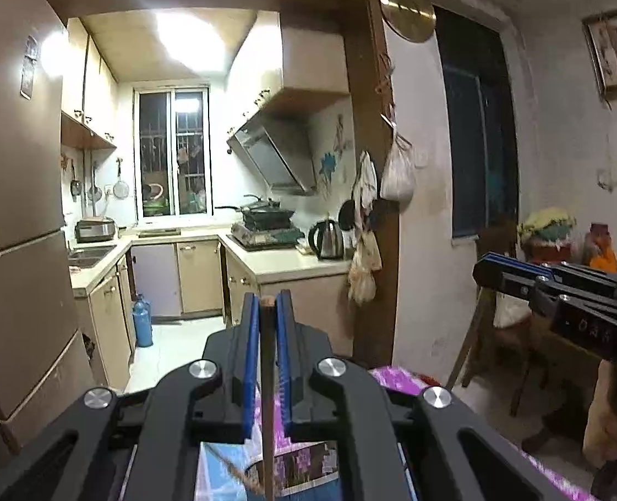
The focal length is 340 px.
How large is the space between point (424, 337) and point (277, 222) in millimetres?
1159

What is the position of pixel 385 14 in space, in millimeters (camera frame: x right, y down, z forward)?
(395, -1083, 1277)

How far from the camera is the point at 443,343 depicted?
5.669 ft

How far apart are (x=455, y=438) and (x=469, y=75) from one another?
212.7cm

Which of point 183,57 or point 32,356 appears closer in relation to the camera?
point 32,356

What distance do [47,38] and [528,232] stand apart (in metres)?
2.46

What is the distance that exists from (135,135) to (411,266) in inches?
111.64

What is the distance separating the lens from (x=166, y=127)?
303.8 centimetres

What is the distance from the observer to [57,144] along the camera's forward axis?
0.81m

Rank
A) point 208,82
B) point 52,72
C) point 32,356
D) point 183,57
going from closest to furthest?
point 32,356, point 52,72, point 183,57, point 208,82

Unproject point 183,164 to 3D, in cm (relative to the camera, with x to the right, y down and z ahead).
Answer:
(-125.8, -87.0, 319.2)

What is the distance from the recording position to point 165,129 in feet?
9.97

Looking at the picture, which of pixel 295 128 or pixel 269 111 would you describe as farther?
pixel 295 128

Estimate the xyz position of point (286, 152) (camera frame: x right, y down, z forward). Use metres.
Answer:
(-0.135, -0.627, 2.111)

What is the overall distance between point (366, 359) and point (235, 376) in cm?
179.1

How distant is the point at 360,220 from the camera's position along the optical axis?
4.940 feet

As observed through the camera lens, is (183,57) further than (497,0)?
Yes

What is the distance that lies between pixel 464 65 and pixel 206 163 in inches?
101.79

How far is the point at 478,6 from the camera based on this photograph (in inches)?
59.93

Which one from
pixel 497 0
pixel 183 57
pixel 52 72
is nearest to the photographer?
pixel 52 72

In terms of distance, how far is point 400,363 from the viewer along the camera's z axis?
63.54 inches

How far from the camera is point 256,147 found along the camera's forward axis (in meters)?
2.48

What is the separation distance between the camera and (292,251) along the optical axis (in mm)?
2059
